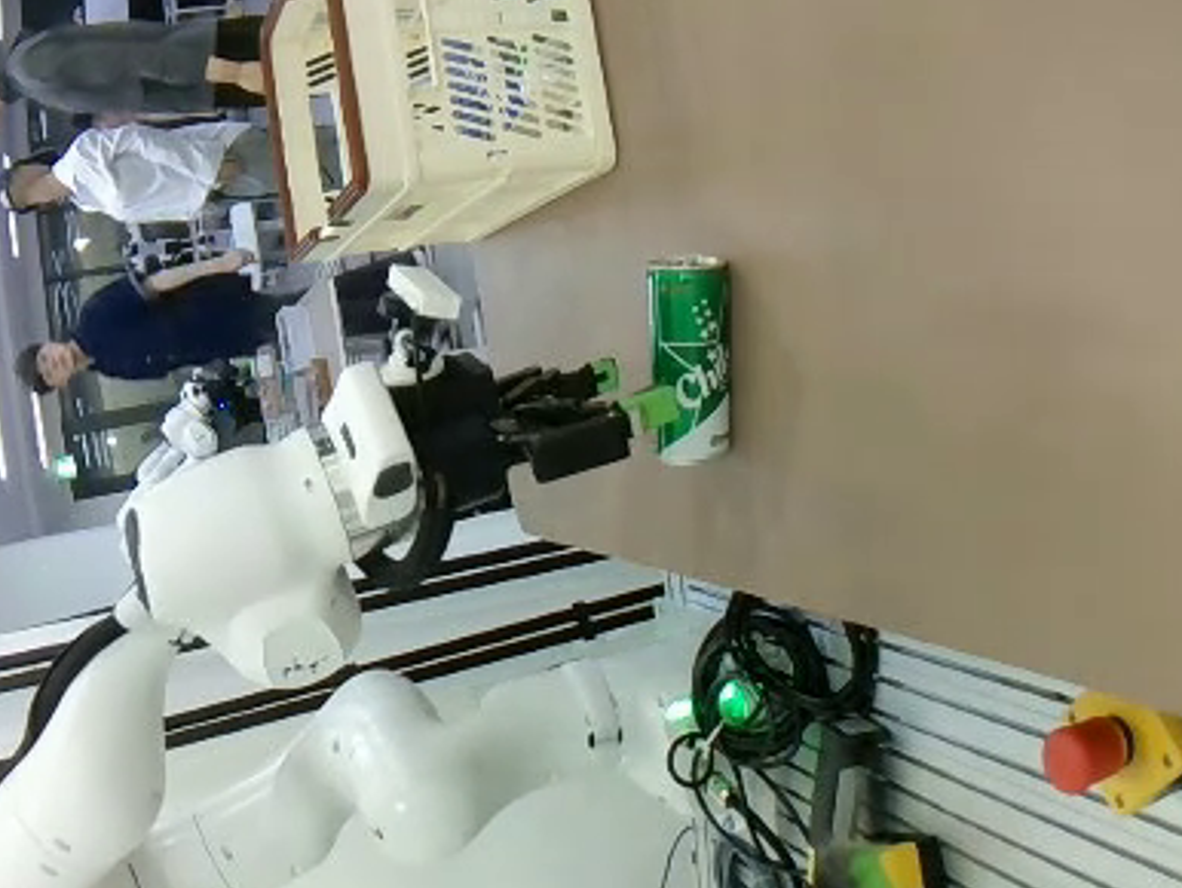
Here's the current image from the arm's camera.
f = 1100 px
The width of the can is 2.0 in.
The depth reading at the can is 27.9 in.
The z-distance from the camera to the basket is 29.1 in.
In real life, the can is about 5.4 in long.
